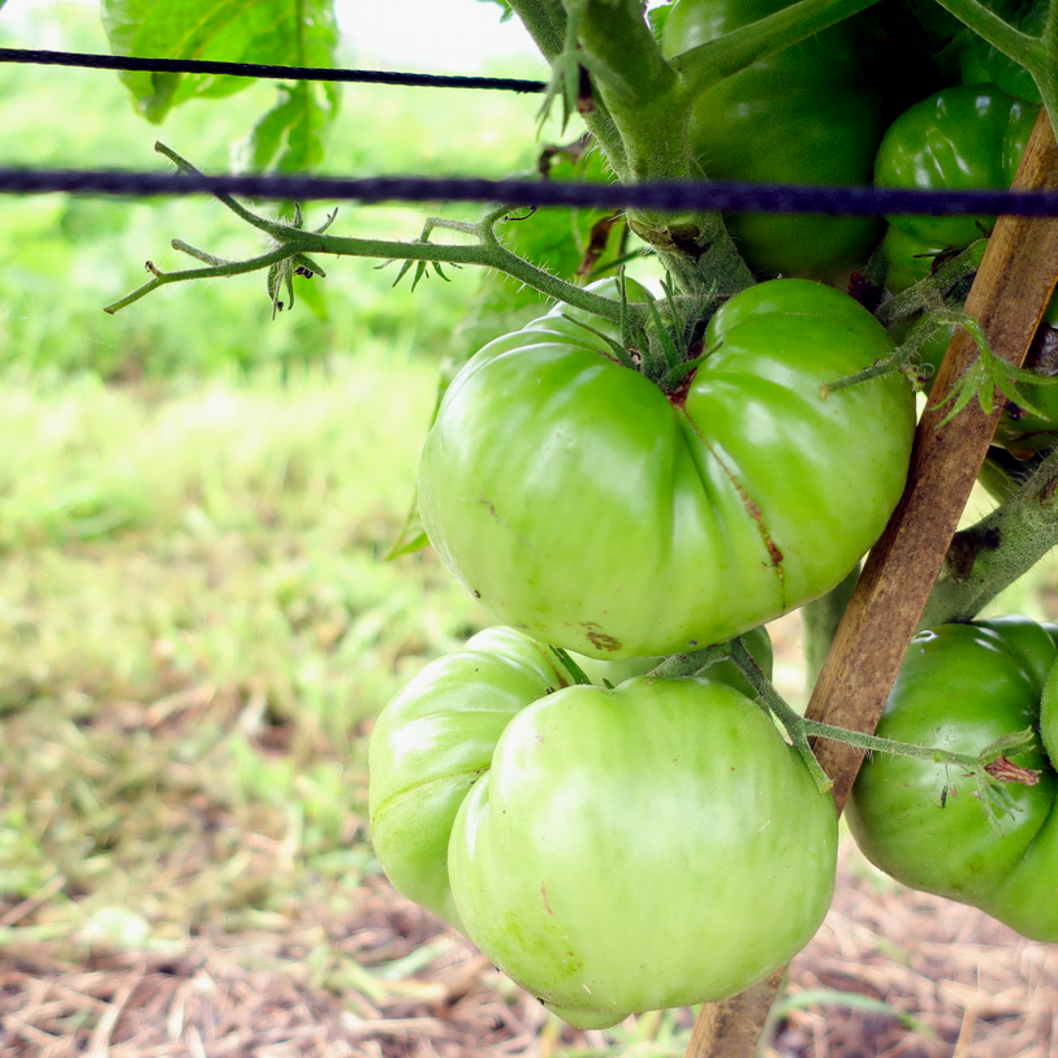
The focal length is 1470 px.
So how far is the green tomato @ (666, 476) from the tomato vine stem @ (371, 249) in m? 0.068 m.
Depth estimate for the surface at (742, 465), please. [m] 0.276 m.
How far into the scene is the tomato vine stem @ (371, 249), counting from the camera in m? 0.263 m.
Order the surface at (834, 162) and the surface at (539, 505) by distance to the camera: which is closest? The surface at (539, 505).
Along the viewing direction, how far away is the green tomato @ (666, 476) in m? 0.273 m.
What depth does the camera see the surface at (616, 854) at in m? 0.279 m.
